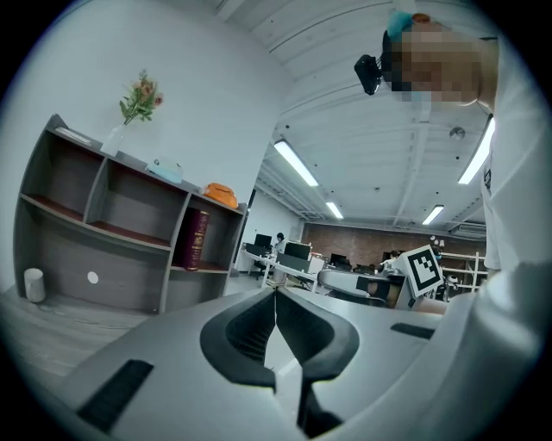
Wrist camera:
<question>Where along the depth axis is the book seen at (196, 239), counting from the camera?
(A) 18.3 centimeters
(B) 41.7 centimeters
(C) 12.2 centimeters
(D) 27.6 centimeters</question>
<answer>(B) 41.7 centimeters</answer>
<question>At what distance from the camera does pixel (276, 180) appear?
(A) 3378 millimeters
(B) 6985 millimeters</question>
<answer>(A) 3378 millimeters</answer>
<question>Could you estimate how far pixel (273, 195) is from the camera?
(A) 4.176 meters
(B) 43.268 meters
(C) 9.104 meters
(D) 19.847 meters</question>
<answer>(A) 4.176 meters</answer>
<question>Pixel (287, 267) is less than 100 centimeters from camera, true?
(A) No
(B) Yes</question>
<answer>(A) No</answer>
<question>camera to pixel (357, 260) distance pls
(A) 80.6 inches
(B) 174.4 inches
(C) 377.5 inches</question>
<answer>(B) 174.4 inches</answer>
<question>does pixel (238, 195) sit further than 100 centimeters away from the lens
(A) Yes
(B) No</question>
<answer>(B) No</answer>
